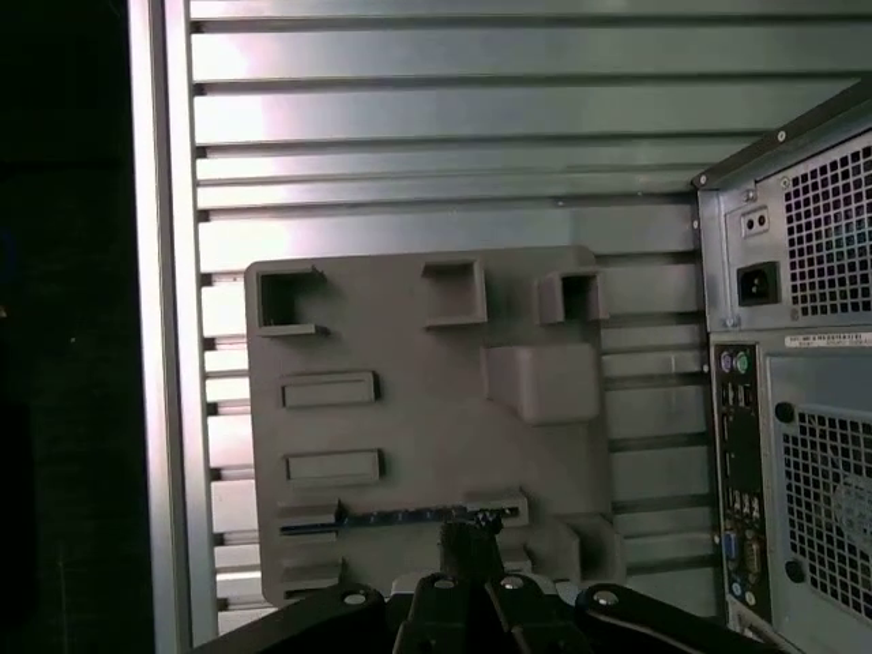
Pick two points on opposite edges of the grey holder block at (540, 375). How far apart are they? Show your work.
Physical size ≈ 2.8 cm
Endpoints: (539, 346), (542, 424)
Size in pixels = √((542 − 539)² + (424 − 346)²) = 78 px
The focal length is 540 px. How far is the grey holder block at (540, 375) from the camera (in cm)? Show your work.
Distance = focal length × physical size / size in pixels = 540 × 2.8 / 78 = 19.4 cm
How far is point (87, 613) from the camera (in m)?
1.077
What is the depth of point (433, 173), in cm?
34.1
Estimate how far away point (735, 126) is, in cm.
35.5
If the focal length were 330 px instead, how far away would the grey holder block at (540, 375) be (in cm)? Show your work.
Distance = focal length × physical size / size in pixels = 330 × 2.8 / 78 = 11.8 cm
